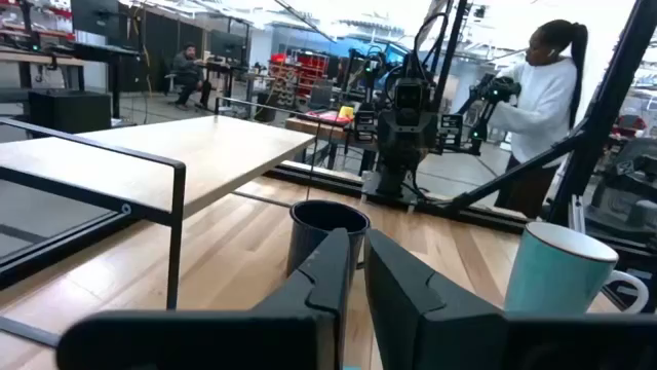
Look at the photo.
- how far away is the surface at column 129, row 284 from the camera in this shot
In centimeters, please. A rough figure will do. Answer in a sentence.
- The surface at column 129, row 284 has a depth from the camera of 36 cm.
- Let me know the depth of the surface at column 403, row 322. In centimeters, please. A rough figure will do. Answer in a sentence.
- Measured from the camera, the surface at column 403, row 322 is 7 cm away.
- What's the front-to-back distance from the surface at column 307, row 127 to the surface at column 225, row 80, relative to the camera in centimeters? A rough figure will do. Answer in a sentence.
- The extra depth of the surface at column 225, row 80 over the surface at column 307, row 127 is 194 cm.
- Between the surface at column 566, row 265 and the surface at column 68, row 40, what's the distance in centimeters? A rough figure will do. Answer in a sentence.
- Measured in 3D, the distance from the surface at column 566, row 265 to the surface at column 68, row 40 is 418 cm.
